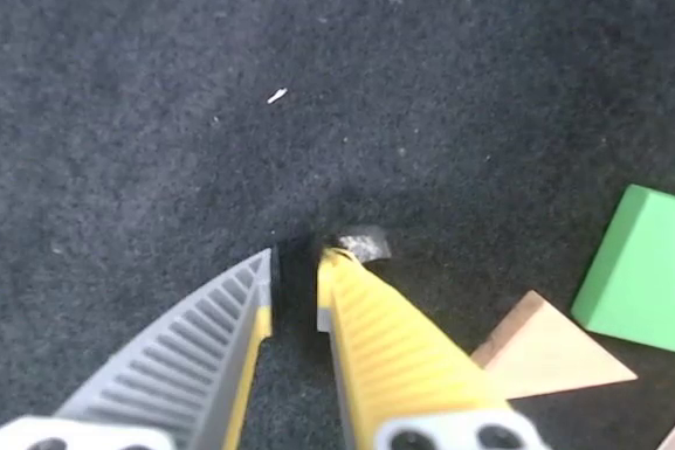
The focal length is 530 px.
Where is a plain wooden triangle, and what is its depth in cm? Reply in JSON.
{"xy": [545, 351], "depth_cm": 12.8}
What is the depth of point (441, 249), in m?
0.127
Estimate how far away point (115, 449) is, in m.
0.068
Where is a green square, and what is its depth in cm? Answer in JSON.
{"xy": [640, 269], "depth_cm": 12.2}
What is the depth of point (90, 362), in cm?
12.8
